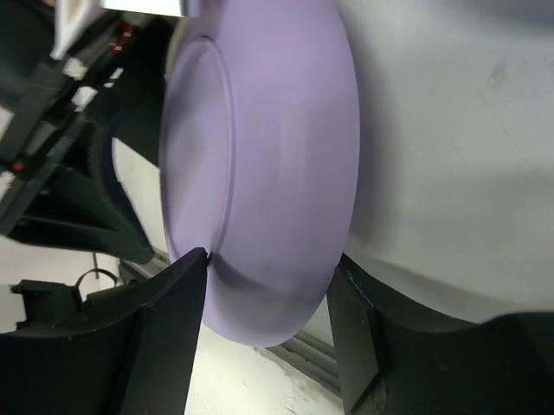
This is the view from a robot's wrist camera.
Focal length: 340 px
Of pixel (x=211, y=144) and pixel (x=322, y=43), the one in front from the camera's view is pixel (x=322, y=43).
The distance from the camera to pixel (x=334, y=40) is 11.0 centimetres.
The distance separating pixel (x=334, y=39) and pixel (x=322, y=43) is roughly 0.5 centimetres.
